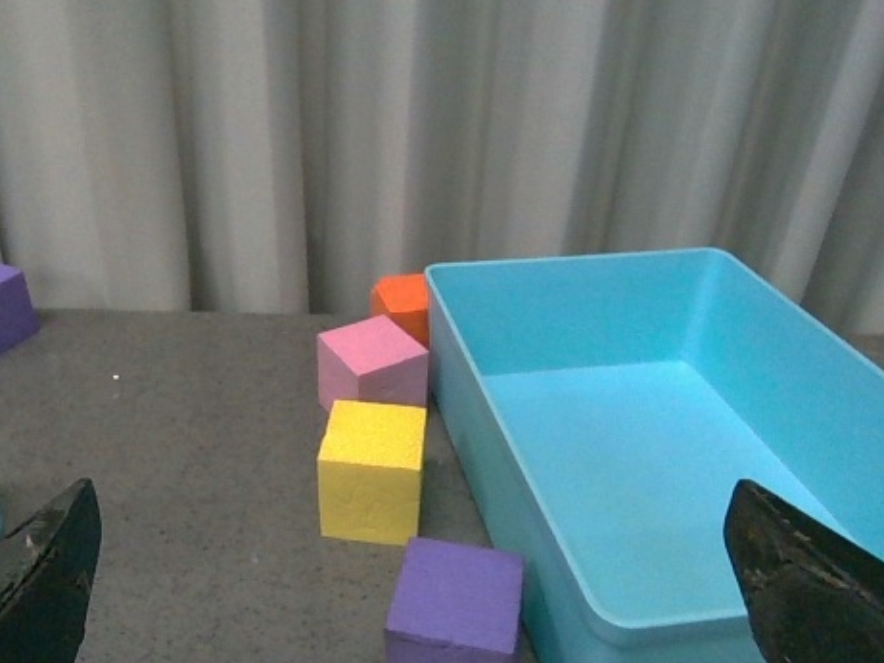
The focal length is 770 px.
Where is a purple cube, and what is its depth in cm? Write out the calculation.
Pixel: (455, 612)
Edge pixels: (386, 628), (517, 641)
Size in pixels = sqrt((517 - 386)^2 + (641 - 628)^2) = 132 px
True size ≈ 5.8 cm
Distance from the camera = focal length * true size / size in pixels = 770 * 5.8 / 132 = 33.8 cm
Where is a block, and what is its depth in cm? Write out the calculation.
Pixel: (369, 462)
Edge pixels: (365, 540), (375, 403)
Size in pixels = sqrt((375 - 365)^2 + (540 - 403)^2) = 137 px
True size ≈ 8.3 cm
Distance from the camera = focal length * true size / size in pixels = 770 * 8.3 / 137 = 46.6 cm
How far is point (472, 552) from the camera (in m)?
0.375
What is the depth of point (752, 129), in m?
0.648
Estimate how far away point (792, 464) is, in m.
0.511
